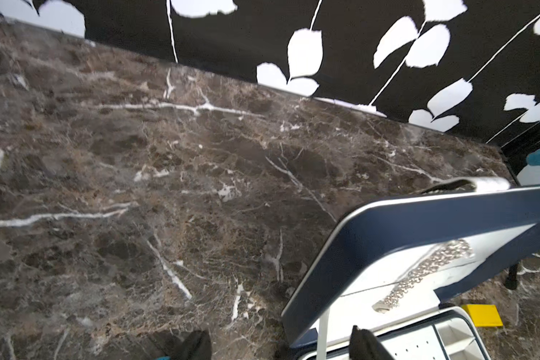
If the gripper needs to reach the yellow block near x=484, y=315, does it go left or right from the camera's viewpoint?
Right.
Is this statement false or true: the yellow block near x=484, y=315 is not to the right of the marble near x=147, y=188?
False.
